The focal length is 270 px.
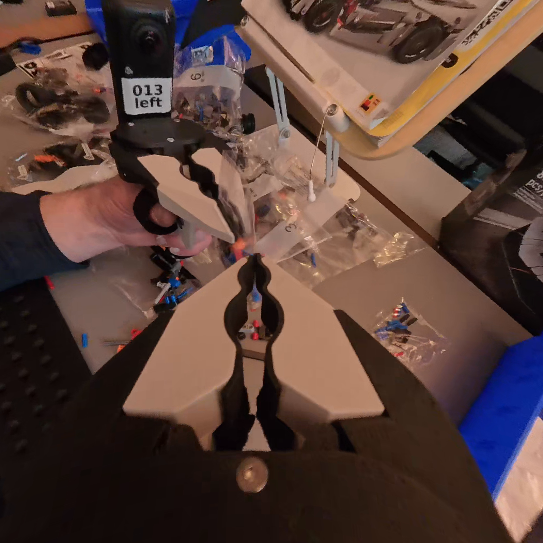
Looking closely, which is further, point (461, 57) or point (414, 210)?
point (414, 210)

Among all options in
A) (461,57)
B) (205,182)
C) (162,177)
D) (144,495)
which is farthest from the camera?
(461,57)

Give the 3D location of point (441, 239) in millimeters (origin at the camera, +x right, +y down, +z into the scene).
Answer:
(271, -51, 463)

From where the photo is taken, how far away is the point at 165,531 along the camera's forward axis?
0.040 m

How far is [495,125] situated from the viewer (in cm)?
106.9

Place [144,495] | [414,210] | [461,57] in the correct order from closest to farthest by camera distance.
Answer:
1. [144,495]
2. [461,57]
3. [414,210]

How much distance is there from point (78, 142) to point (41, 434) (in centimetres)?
42.9

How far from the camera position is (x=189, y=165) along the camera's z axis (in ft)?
0.707

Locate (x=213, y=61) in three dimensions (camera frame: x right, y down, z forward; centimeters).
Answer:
(-11.3, -39.5, 53.1)

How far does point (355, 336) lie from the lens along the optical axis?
0.086 m

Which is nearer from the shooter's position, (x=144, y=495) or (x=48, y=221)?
(x=144, y=495)

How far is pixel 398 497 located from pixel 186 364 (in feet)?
0.176

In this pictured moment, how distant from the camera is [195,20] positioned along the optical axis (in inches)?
19.17

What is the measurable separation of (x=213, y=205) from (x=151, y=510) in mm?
156

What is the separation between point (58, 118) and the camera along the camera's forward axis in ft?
1.473

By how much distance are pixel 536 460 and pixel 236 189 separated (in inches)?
16.79

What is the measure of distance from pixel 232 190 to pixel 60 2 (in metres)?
0.783

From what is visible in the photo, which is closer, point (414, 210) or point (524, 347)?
point (524, 347)

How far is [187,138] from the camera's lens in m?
0.228

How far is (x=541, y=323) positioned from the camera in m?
0.396

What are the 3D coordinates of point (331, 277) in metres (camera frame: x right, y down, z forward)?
(0.086, 0.010, 0.407)

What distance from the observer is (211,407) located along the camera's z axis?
66mm

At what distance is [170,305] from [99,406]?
0.290 m
